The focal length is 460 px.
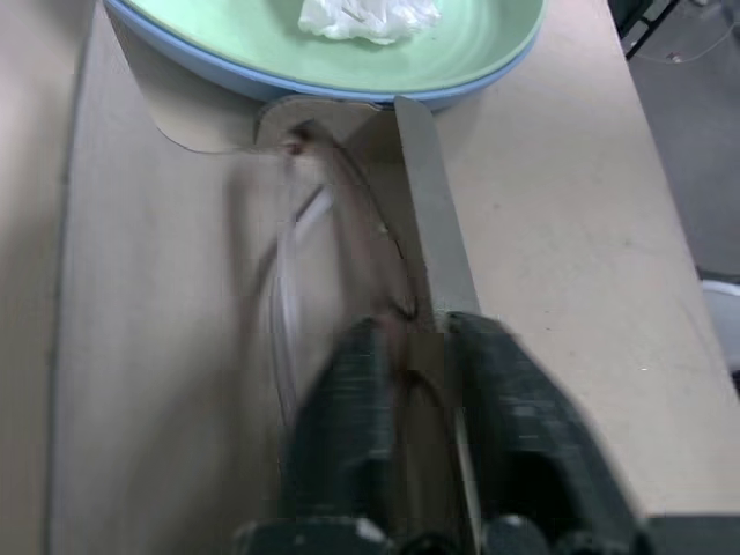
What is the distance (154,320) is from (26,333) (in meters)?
0.028

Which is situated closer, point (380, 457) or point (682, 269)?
point (380, 457)

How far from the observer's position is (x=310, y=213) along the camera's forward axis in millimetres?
133

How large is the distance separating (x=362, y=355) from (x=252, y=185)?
72 millimetres

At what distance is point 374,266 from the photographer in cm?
12.4

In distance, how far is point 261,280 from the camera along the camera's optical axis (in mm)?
122

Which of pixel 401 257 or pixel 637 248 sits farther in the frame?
pixel 637 248

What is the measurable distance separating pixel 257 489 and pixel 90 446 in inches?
1.44

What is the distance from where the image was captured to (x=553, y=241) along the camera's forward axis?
0.158m

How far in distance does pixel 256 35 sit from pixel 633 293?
160 mm

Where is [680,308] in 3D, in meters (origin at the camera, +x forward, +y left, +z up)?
(0.162, -0.112, -0.010)

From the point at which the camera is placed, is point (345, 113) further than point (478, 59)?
No

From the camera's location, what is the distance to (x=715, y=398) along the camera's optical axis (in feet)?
0.492

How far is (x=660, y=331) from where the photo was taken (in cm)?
15.5

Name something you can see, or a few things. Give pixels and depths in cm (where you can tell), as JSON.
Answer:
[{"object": "stacked plates", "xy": [231, 47]}, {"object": "open case", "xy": [437, 231], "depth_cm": 11.4}, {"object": "glasses", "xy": [368, 231]}]

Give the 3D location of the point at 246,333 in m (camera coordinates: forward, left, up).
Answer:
(0.115, 0.031, -0.014)

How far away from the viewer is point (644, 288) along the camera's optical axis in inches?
6.34

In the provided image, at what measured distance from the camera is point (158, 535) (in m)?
0.097
